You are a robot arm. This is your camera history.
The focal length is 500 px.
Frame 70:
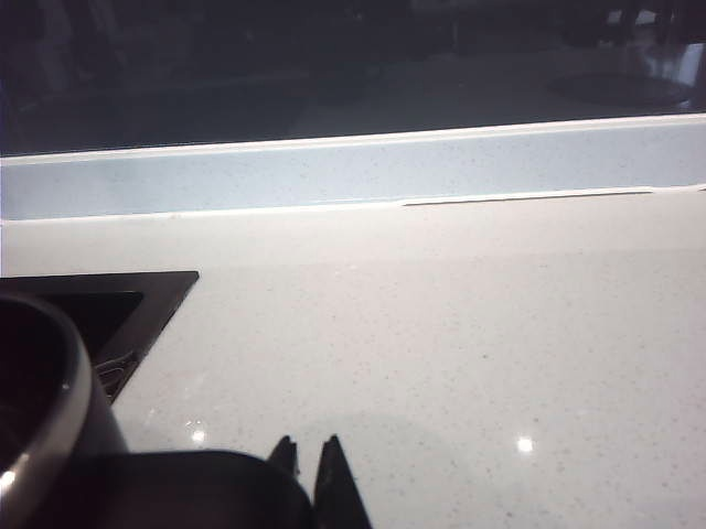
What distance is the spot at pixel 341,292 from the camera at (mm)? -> 304 mm
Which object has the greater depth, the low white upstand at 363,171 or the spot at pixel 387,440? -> the low white upstand at 363,171
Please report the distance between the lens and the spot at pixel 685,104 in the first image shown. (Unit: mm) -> 383 mm
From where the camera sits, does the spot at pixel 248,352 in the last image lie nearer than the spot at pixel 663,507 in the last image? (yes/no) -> no
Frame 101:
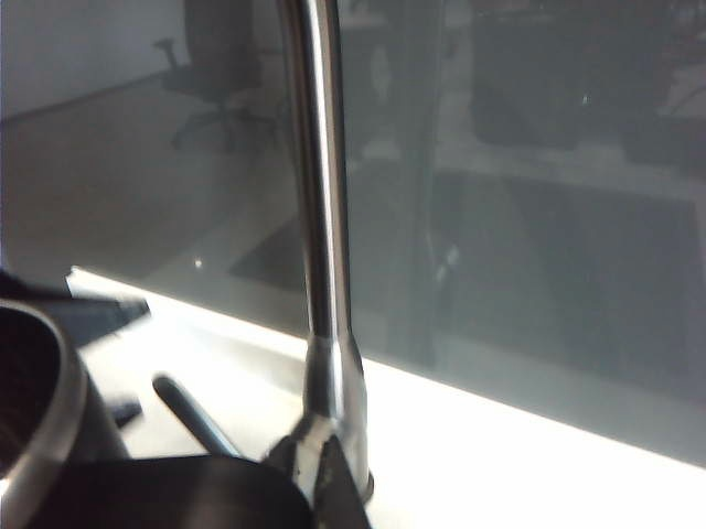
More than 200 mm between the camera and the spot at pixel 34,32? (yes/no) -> yes
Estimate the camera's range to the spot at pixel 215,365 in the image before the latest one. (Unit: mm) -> 252 mm
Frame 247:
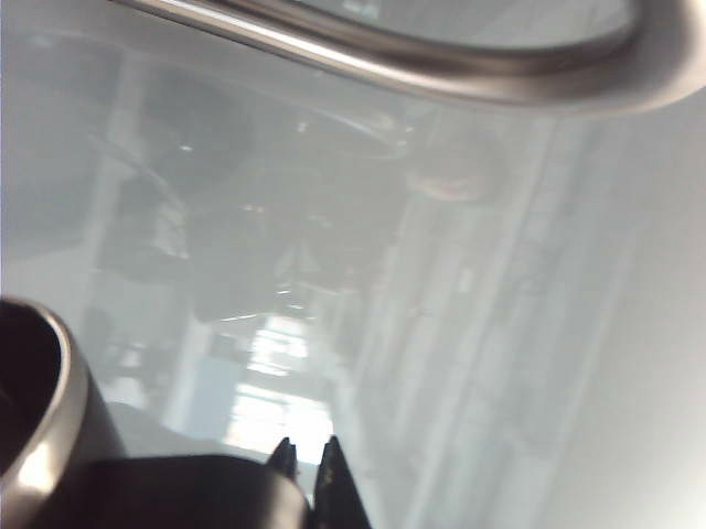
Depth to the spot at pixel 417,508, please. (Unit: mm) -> 362 mm
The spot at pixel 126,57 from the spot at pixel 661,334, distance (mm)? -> 401 mm
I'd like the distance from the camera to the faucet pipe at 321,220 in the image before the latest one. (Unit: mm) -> 243 mm
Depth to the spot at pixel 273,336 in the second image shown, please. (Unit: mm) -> 425 mm
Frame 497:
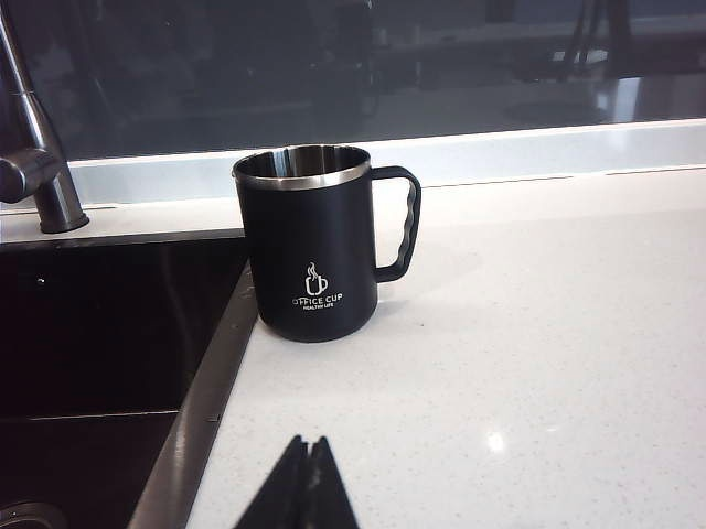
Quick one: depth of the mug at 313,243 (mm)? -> 289 mm
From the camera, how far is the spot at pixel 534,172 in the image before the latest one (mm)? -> 327 mm
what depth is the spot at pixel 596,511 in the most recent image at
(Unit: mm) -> 203 mm
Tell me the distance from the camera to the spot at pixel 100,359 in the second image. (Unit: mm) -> 488 mm
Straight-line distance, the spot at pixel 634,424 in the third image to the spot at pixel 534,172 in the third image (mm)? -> 218 mm
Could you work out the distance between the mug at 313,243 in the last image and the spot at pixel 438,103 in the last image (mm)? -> 358 mm
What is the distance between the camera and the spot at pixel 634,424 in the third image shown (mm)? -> 389 mm
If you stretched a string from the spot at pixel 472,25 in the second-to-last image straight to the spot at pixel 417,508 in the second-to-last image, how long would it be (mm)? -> 326 mm
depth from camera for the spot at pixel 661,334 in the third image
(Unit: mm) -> 373 mm
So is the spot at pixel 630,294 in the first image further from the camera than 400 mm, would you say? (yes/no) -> no
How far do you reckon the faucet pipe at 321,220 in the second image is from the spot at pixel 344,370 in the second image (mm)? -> 99 mm
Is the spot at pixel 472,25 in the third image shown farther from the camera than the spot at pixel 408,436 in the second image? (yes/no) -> no
